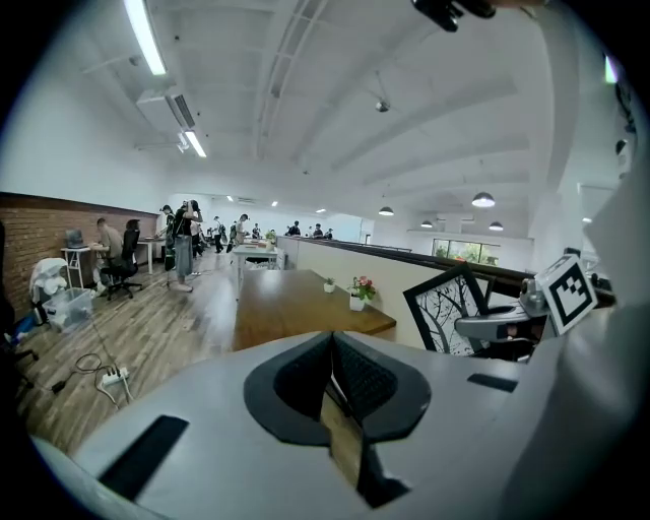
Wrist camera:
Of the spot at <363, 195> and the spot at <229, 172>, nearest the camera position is the spot at <229, 172>.
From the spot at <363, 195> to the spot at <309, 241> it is 4.84 metres.
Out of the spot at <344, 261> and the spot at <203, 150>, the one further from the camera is the spot at <203, 150>.
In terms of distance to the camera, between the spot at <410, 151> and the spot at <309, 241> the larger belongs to the spot at <410, 151>.
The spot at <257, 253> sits 2.15 metres from the camera.
